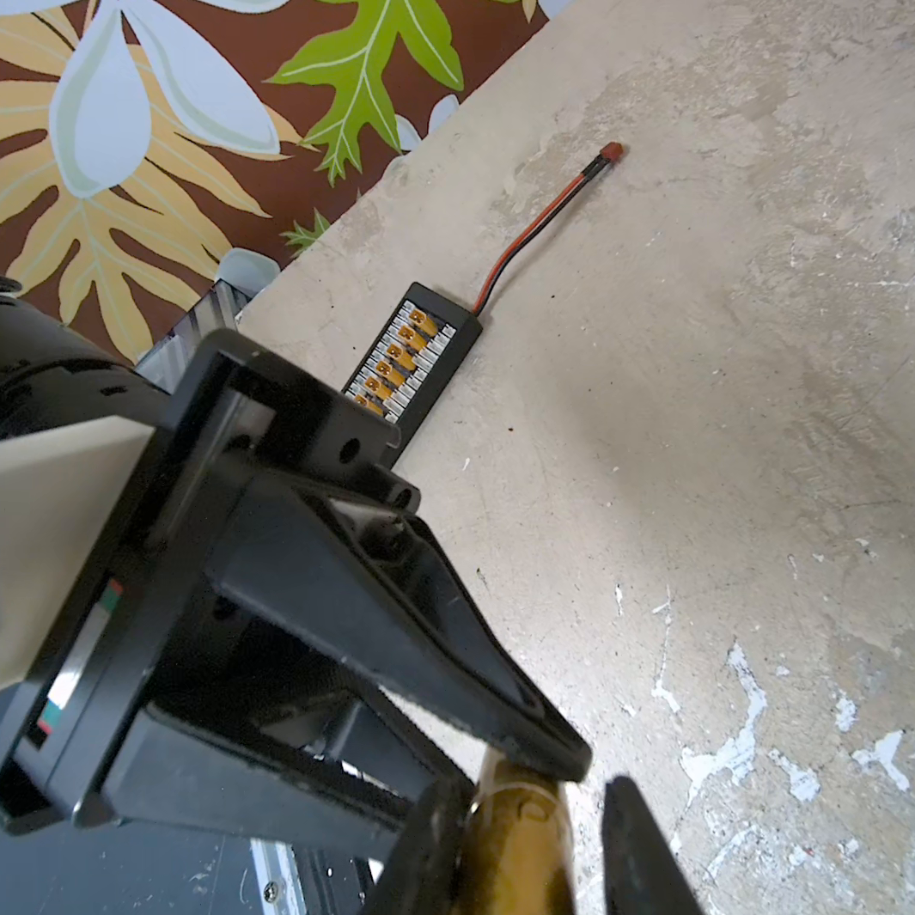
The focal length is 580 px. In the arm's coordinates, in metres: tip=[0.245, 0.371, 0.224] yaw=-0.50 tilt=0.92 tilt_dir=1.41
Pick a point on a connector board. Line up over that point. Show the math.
Connector board: pixel (417, 361)
Spot straight below the gripper: (528, 811)
Offset right in the image ~ -0.168 m
Offset up in the image ~ 0.238 m
Image right, in the arm's axes = (cos(yaw), sin(yaw)) = (cos(-0.50), sin(-0.50)) = (0.878, -0.479)
Image up, in the arm's axes = (-sin(yaw), cos(yaw)) = (0.479, 0.878)
Move = offset right * image right + offset up * image up = -0.168 * (0.878, -0.479) + 0.238 * (0.479, 0.878) = (-0.034, 0.289) m
Target = tip + move = (0.245, 0.371) + (-0.034, 0.289) = (0.211, 0.660) m
Length of the move = sqrt((-0.034)**2 + 0.289**2) = 0.291 m
Lined up before moving (within 0.02 m)? 0.291 >= 0.02, so no
